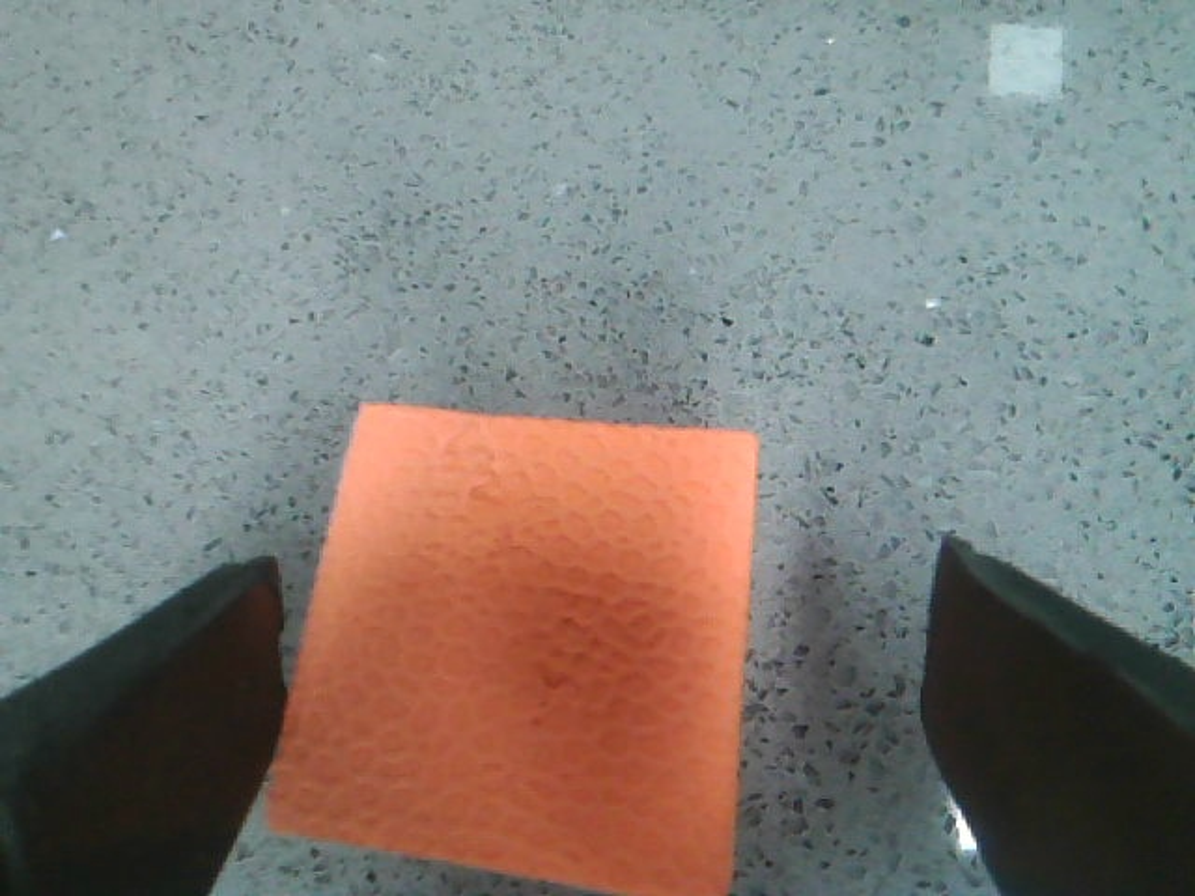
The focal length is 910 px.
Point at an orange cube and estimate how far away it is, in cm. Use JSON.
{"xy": [516, 699], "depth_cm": 11.9}
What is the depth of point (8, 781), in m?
0.059
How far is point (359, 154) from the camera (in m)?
0.231
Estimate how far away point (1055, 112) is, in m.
0.208
